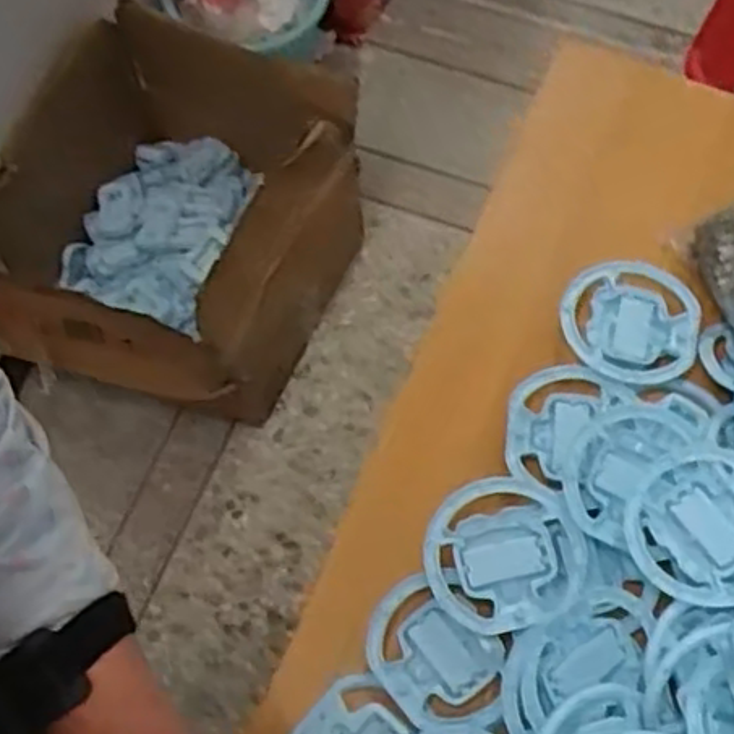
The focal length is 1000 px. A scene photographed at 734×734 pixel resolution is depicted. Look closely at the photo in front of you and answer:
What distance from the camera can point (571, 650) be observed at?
62.4cm

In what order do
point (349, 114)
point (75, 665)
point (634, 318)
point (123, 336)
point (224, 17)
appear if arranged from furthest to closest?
point (224, 17), point (349, 114), point (123, 336), point (634, 318), point (75, 665)

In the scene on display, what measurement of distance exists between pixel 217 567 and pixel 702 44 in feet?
4.286

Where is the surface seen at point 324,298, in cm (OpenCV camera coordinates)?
(-7.1, -11.4, 169.2)

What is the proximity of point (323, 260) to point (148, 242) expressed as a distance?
28.9cm

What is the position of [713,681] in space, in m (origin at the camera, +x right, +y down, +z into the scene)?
(0.207, 0.188, 0.580)

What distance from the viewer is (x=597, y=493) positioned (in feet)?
2.241

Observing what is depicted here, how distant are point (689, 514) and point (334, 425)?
996mm

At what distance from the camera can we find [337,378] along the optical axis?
5.423 ft

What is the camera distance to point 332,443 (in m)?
1.607

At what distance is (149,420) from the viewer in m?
1.659

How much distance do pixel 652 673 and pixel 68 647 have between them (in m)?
0.373

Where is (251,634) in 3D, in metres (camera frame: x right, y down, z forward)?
(-0.171, 0.397, 1.462)

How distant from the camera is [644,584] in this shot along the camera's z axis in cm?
65.7

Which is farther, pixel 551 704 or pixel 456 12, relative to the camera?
pixel 456 12

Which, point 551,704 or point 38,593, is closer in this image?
point 38,593

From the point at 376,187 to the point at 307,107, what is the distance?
1.005 feet

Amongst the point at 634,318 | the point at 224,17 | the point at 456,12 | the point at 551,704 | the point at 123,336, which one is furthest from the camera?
the point at 456,12

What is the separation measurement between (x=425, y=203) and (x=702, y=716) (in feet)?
4.352

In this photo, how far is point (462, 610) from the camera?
26.19 inches

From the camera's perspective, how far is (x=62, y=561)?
0.441 meters

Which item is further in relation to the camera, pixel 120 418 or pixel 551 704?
pixel 120 418

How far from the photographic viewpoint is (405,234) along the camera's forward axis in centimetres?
174.9
